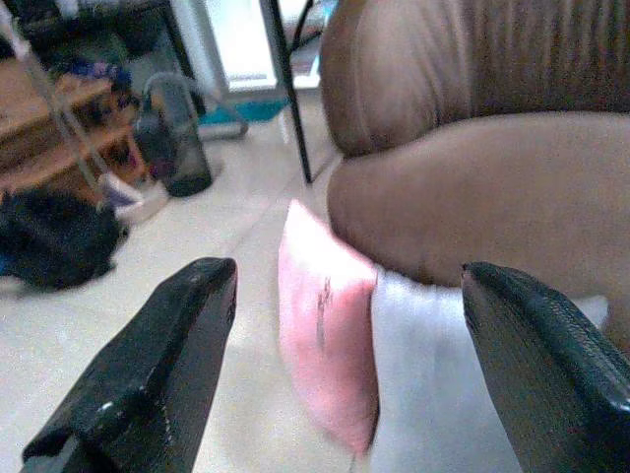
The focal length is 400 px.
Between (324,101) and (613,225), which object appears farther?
(324,101)

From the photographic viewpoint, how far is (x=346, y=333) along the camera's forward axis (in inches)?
22.41

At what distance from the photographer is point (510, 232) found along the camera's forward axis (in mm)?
531

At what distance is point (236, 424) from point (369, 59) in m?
0.730

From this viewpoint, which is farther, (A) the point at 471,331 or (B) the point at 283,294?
(B) the point at 283,294

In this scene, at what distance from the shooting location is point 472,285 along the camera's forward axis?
0.101 m

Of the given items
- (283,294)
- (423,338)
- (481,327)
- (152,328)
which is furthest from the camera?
(283,294)

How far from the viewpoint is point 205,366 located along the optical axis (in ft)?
0.257

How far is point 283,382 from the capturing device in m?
0.833

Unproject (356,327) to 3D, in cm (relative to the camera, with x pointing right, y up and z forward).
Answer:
(5.1, -12.6, 55.8)

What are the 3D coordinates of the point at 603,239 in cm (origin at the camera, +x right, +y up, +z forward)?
(35.1, -0.3, 49.3)

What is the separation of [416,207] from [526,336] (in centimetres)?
55.0

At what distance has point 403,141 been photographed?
790 millimetres

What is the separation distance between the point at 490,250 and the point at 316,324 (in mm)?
265

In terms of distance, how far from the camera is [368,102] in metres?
0.727

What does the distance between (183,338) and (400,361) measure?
18.27 inches

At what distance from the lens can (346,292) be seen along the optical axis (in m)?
0.550

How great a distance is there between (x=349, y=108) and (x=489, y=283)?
0.685m

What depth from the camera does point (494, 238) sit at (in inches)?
20.94

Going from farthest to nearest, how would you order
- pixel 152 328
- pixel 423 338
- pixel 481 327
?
pixel 423 338, pixel 481 327, pixel 152 328

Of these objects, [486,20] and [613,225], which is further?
[486,20]

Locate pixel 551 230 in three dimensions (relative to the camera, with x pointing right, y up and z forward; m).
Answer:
(0.301, 0.009, 0.518)

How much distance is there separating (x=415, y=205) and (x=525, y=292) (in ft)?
1.797
